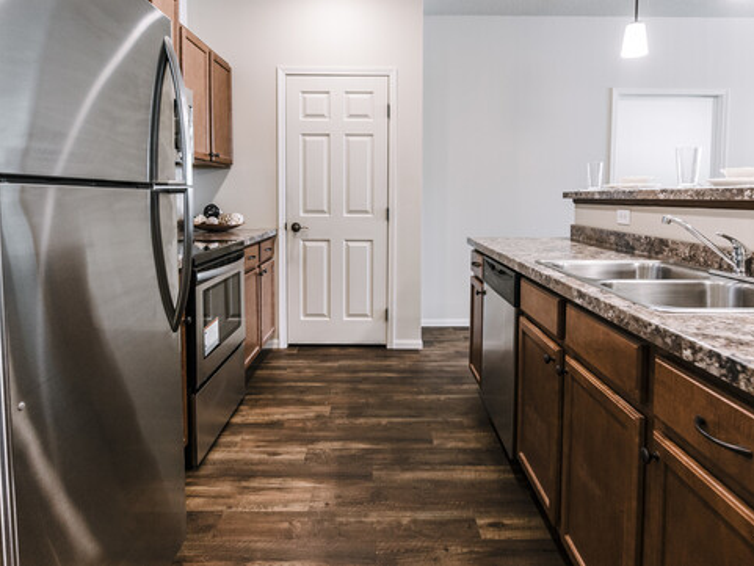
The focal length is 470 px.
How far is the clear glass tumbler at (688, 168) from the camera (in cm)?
197.7
